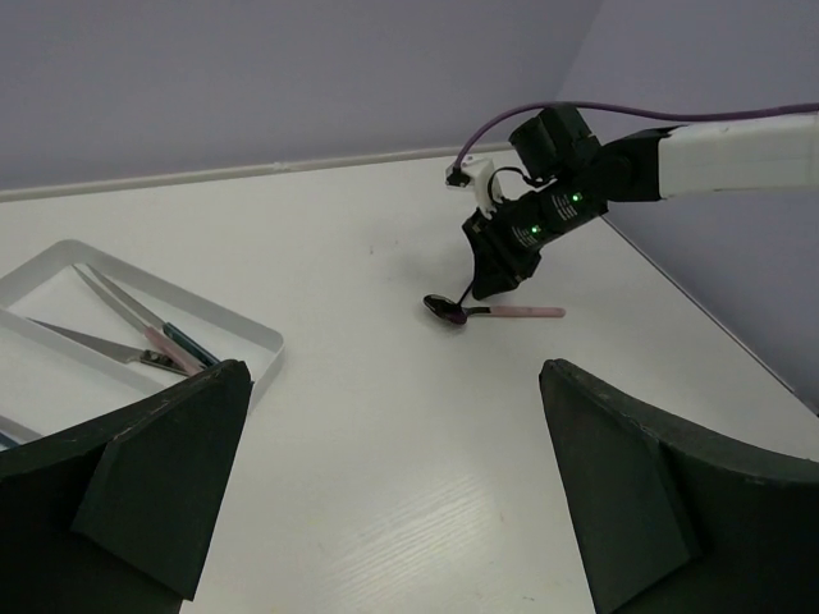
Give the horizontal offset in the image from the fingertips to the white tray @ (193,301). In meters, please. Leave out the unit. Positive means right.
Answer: -0.222
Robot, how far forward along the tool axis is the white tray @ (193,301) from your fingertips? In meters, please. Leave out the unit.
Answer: 0.257
